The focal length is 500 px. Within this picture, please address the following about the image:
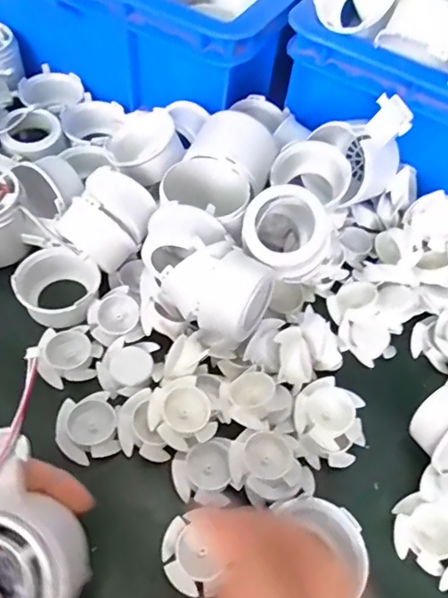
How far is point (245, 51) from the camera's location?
354mm

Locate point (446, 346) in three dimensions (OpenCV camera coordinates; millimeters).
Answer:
(150, 32, 335)

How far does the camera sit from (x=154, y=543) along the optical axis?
0.27 metres

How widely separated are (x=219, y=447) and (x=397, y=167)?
0.784 feet

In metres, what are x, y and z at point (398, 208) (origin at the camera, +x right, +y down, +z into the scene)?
(0.131, -0.068, 0.375)

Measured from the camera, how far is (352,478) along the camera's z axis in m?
0.30

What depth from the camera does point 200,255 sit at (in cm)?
28.7

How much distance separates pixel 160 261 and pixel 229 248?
0.05 m

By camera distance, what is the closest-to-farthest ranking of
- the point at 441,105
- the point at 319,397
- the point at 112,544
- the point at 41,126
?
1. the point at 112,544
2. the point at 319,397
3. the point at 441,105
4. the point at 41,126

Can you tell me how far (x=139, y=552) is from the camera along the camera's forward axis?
263 mm

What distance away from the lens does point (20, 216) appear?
13.28 inches

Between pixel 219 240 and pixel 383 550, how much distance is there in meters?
0.20

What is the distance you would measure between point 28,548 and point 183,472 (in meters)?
0.12

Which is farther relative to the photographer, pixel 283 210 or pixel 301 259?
pixel 283 210

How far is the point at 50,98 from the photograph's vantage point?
45.7 cm

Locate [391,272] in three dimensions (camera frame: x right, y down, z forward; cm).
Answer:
(12.0, -1.9, 35.7)

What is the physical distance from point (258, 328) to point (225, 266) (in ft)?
0.16

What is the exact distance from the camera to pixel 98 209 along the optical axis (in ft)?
1.03

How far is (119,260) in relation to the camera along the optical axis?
13.39 inches

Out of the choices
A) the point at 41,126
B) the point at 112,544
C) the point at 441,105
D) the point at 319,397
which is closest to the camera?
the point at 112,544

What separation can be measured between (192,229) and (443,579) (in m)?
0.24

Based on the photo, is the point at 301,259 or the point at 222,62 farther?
the point at 222,62

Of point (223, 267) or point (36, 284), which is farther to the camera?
point (36, 284)
